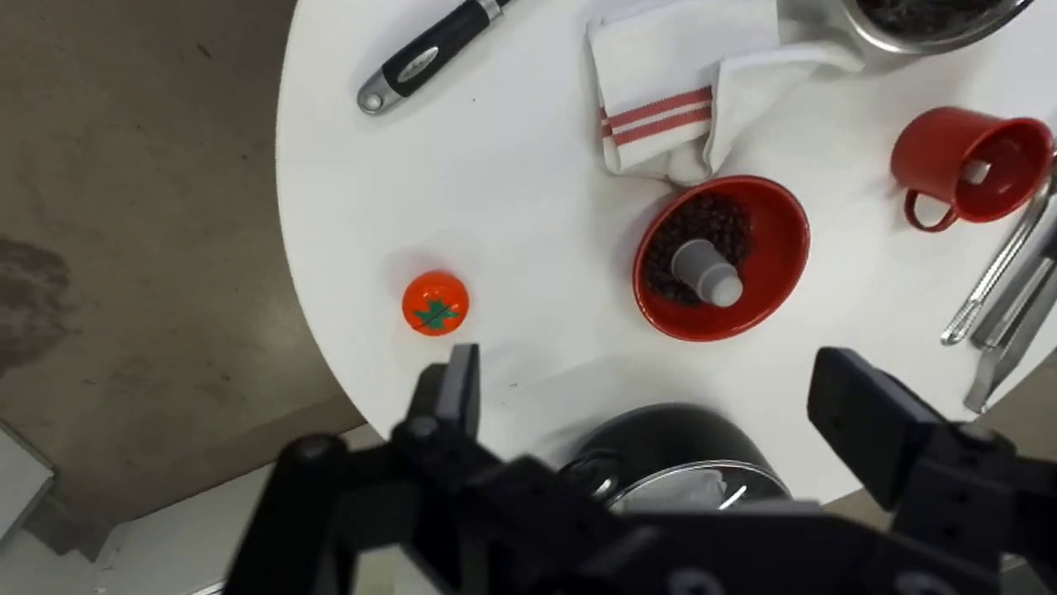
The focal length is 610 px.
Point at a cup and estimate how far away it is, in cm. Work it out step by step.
Position in the image: (703, 271)
Edge pixels: (692, 290), (724, 257)
Size in pixels = sqrt((724 - 692)^2 + (290 - 257)^2) = 46 px
Actual size: about 4.0 cm
Depth = focal length * actual size / size in pixels = 610 * 4.0 / 46 = 53.0 cm
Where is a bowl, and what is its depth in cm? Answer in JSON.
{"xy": [777, 247], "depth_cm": 57.3}
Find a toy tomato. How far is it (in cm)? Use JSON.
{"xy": [435, 303], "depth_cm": 53.0}
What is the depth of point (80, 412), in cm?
143.9
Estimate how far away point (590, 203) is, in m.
0.551
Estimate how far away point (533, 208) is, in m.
0.545
